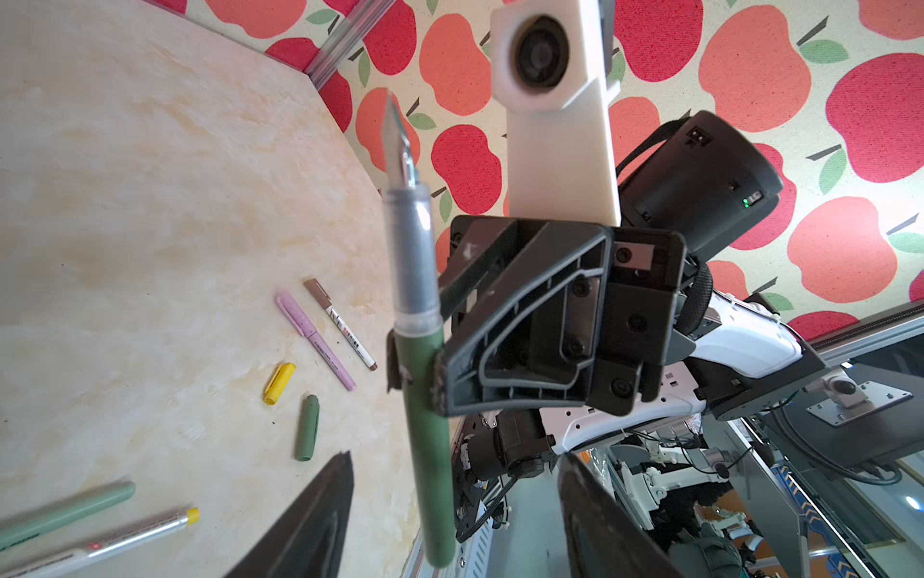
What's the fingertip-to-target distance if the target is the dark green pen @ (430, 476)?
1.3 cm.
